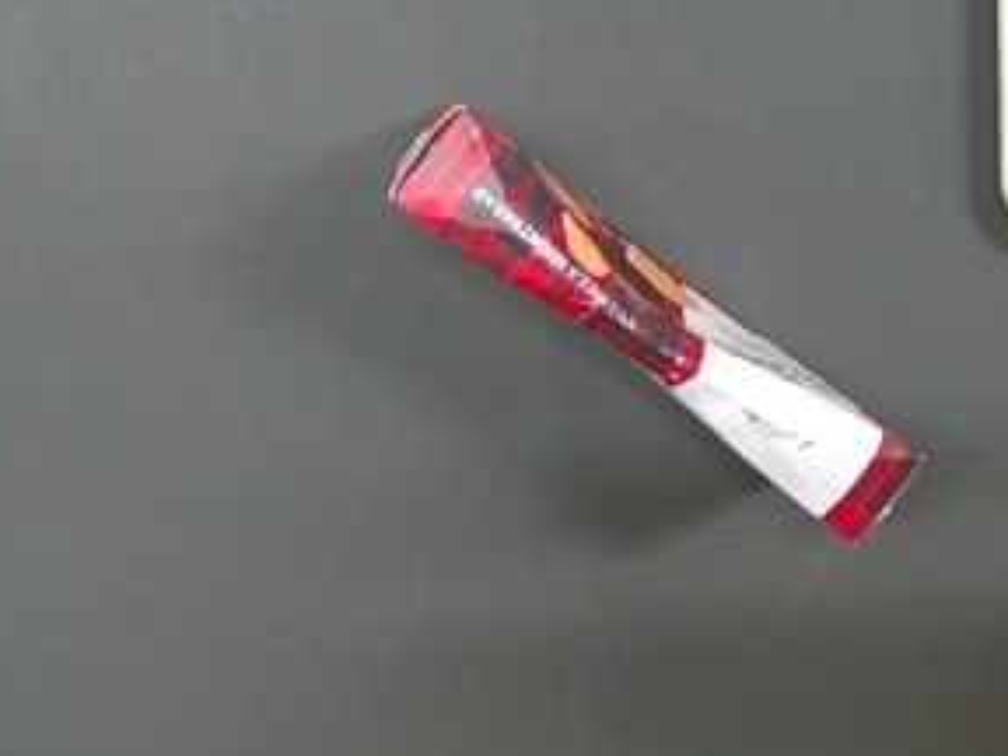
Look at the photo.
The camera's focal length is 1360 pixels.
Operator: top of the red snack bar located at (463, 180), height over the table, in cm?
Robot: ~11.4 cm.
